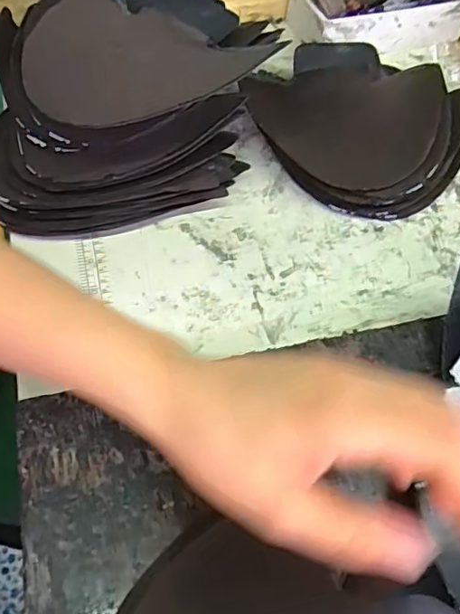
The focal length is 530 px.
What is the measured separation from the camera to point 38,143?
1.369 ft

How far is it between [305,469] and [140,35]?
0.364 metres

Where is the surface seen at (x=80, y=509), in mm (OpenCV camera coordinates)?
(-86, 115, 313)

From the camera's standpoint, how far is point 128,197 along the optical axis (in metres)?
0.425

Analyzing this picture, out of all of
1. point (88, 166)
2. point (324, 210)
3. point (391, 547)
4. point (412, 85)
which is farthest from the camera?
point (412, 85)

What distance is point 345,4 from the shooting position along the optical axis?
0.571m

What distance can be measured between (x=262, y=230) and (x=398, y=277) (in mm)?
116

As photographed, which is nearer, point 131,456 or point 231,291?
point 131,456

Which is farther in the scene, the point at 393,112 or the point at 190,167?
the point at 393,112

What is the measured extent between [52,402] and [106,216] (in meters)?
0.161

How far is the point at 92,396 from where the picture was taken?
263 mm

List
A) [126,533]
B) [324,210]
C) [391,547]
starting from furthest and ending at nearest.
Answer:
[324,210]
[126,533]
[391,547]

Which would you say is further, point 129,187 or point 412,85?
point 412,85

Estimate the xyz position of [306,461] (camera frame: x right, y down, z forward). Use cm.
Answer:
(3.0, 6.1, 22.7)

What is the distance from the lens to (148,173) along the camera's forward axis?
1.391 ft

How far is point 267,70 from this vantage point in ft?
1.863

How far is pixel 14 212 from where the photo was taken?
0.424 m

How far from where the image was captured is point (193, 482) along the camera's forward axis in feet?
0.783

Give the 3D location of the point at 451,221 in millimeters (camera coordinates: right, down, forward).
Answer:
(192, -77, 478)

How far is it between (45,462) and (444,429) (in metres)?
0.223

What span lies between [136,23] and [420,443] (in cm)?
38.7

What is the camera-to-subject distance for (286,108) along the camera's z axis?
19.59 inches
